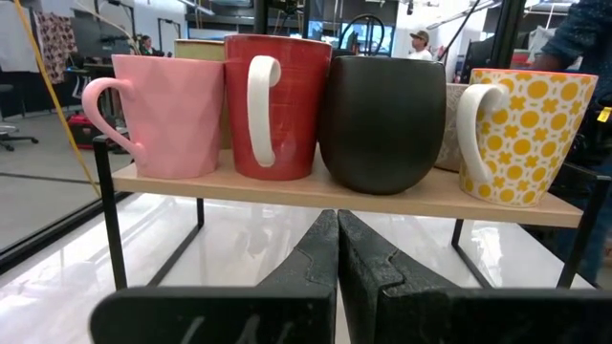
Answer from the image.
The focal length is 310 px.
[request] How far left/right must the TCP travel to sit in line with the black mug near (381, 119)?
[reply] Roughly 4.4 cm right for the black mug near (381, 119).
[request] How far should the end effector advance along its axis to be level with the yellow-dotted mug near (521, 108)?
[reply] Roughly 14.0 cm.
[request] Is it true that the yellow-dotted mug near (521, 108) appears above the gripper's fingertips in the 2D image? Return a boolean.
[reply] True.
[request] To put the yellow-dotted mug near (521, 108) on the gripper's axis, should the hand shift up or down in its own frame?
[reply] For pointing at the yellow-dotted mug near (521, 108), the required vertical shift in the gripper's frame is up.
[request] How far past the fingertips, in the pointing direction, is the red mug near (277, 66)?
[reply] Something like 15.9 cm.
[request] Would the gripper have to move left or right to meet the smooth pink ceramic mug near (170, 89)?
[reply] I'd say left.
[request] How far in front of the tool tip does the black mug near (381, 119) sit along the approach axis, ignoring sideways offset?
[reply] Looks like 13.5 cm.
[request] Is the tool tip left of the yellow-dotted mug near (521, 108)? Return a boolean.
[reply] True
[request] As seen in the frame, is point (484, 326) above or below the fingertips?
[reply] Point (484, 326) appears below the fingertips in the frame.
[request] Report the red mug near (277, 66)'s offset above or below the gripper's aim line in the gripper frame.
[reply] The up/down move of the end effector in its own frame that lines it up with the red mug near (277, 66) is 5.3 cm up.
